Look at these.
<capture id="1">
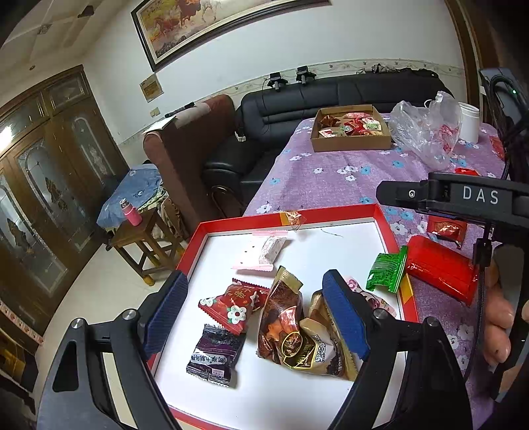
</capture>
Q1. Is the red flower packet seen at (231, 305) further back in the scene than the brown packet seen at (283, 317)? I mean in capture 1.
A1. yes

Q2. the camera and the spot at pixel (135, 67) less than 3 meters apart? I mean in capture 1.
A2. yes

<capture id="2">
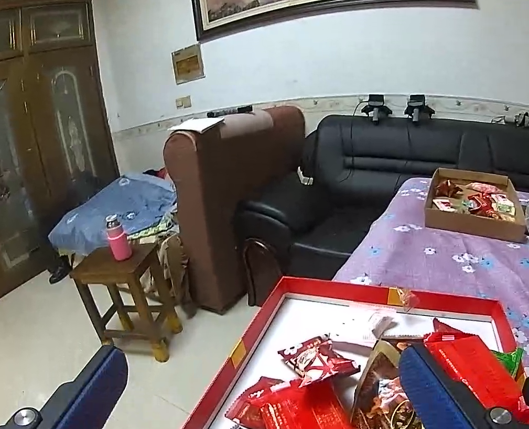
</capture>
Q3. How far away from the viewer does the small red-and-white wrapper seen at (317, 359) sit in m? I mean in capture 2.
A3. 0.21 meters

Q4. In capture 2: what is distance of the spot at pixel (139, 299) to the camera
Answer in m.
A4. 1.18 meters

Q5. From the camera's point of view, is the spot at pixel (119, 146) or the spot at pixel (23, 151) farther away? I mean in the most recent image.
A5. the spot at pixel (119, 146)

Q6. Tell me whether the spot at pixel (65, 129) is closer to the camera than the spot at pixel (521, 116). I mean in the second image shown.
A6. no

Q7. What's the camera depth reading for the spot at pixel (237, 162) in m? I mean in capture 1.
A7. 1.33 meters

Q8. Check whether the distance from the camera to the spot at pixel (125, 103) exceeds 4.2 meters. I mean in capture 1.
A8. no

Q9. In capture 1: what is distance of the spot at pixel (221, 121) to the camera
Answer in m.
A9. 1.56 meters

